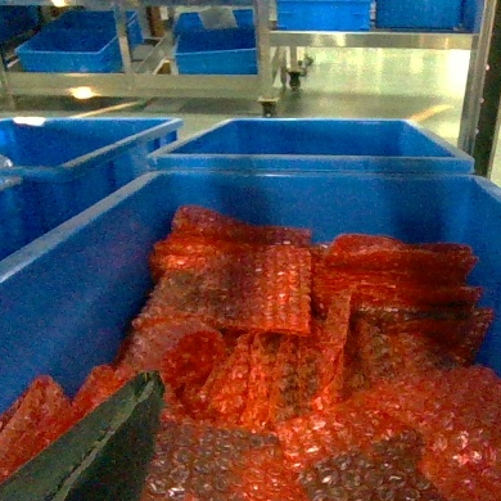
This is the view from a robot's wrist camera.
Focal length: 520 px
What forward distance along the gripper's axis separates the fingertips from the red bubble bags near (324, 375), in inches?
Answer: 7.2 in
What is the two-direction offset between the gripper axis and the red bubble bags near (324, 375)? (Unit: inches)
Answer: left: 0.4 in, then down: 6.3 in
